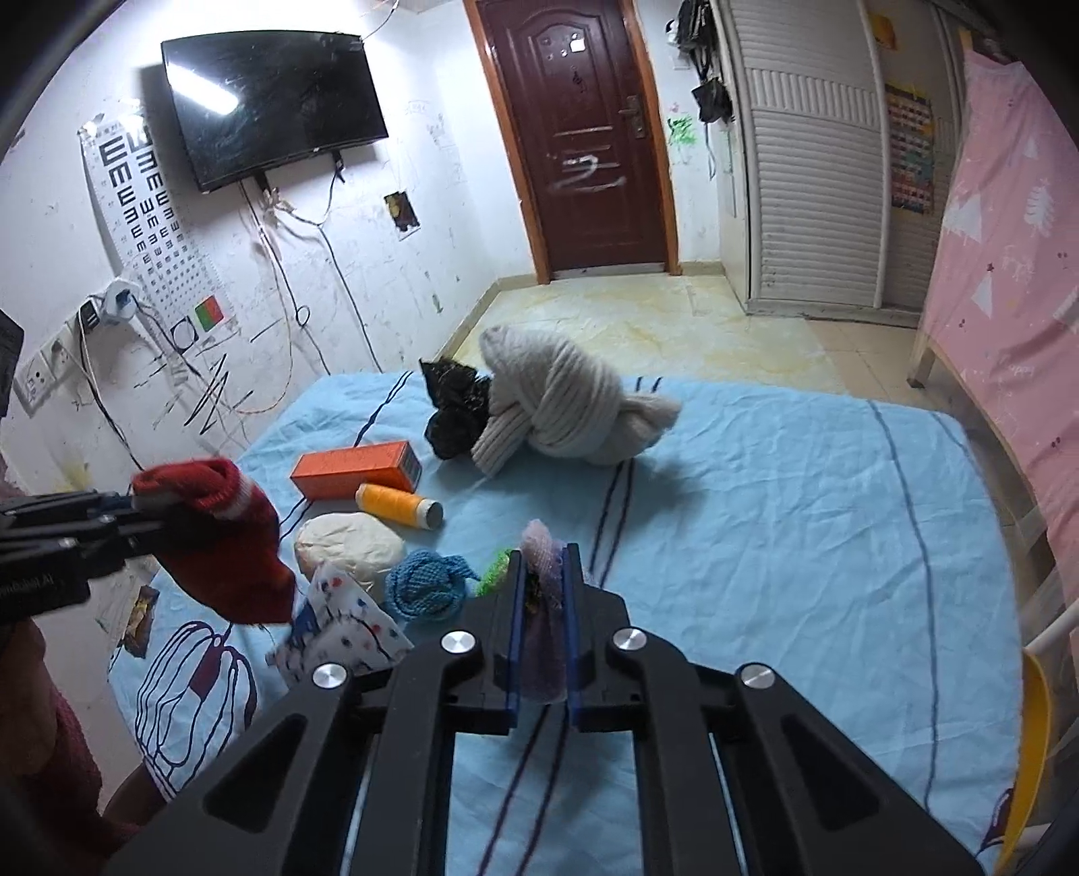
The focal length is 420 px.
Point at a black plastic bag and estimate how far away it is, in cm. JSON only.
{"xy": [456, 415], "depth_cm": 23.7}
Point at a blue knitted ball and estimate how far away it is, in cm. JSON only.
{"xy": [429, 583], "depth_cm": 16.3}
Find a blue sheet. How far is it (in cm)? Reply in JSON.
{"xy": [776, 513], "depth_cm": 18.0}
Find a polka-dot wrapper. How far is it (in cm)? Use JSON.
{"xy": [351, 634], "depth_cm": 13.3}
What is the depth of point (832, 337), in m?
1.54
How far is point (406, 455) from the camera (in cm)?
23.8
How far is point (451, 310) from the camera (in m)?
2.02
